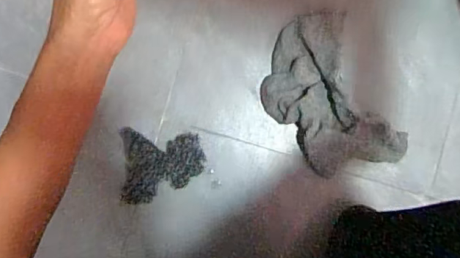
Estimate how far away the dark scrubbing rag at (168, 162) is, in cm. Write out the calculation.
Endpoints: (125, 166), (205, 165)
Real span ≈ 11.4 cm
Span in the image = sqrt((205 - 125)^2 + (166 - 165)^2) = 80 px
Focal length ≈ 460 px
Depth = focal length * real span / span in the image = 460 * 11.4 / 80 = 65.5 cm
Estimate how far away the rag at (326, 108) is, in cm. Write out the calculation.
Endpoints: (301, 14), (380, 163)
Real span ≈ 23.9 cm
Span in the image = sqrt((380 - 301)^2 + (163 - 14)^2) = 169 px
Depth = focal length * real span / span in the image = 460 * 23.9 / 169 = 65.1 cm
